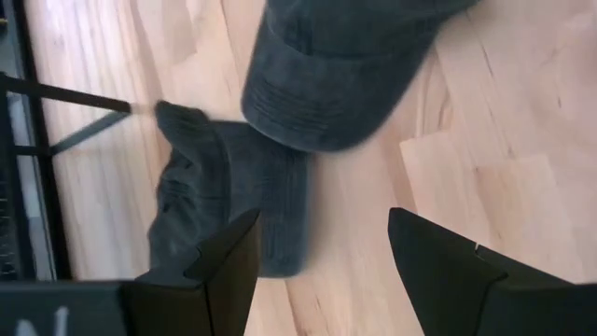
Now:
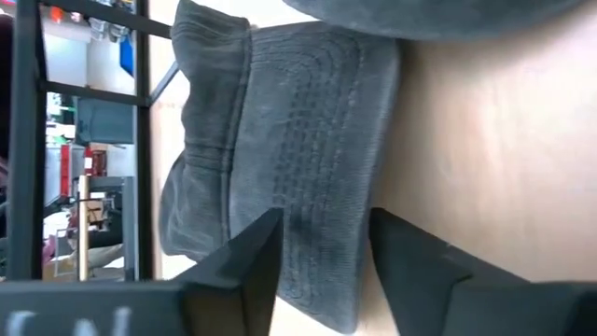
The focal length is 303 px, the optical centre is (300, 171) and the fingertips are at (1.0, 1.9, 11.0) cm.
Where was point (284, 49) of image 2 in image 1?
[246, 142]
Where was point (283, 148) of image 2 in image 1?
[262, 195]
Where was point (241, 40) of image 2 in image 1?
[213, 133]
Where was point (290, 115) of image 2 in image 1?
[265, 180]
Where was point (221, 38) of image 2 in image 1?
[197, 129]
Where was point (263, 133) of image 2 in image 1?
[248, 189]
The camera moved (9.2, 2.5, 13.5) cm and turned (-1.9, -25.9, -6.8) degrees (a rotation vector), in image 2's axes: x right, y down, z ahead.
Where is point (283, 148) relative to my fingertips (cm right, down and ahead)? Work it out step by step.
In image 1: (262, 195)
Lens distortion: small
Without the rotation = (262, 195) rotated by (1.9, 25.9, 6.8) degrees = (400, 189)
Disparity in x = 400 - 283 = 117 px
Pixels from centre = 400 - 300 = 100 px
Depth = (focal length * move right - pixels from centre * move ahead) / disparity = (303 * 9.2 - 100 * 13.5) / 117 = (2787.6 - 1350) / 117 = 1437.6 / 117 = 12.3 cm
Right of the camera = (x - centre x) * depth / focal length = (283 - 300) * 12.3 / 303 = -0.7 cm
Down from the camera = (y - centre y) * depth / focal length = (148 - 171) * 12.3 / 303 = -0.9 cm
Offset = (right, down, depth) - fingertips = (-0.7, -0.9, 12.3) - (1.0, 1.9, 11.0) = (-1.7, -2.8, 1.3) cm
Between the fingers? no
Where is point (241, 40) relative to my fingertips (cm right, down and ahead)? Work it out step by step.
In image 1: (213, 133)
Lens distortion: small
Without the rotation = (213, 133) rotated by (1.9, 25.9, 6.8) degrees = (358, 122)
Disparity in x = 358 - 241 = 117 px
Pixels from centre = 358 - 300 = 58 px
Depth = (focal length * move right - pixels from centre * move ahead) / disparity = (303 * 9.2 - 58 * 13.5) / 117 = (2787.6 - 783) / 117 = 2004.6 / 117 = 17.1 cm
Right of the camera = (x - centre x) * depth / focal length = (241 - 300) * 17.1 / 303 = -3.3 cm
Down from the camera = (y - centre y) * depth / focal length = (40 - 171) * 17.1 / 303 = -7.4 cm
Offset = (right, down, depth) - fingertips = (-3.3, -7.4, 17.1) - (1.0, 1.9, 11.0) = (-4.3, -9.3, 6.1) cm
Between the fingers? no
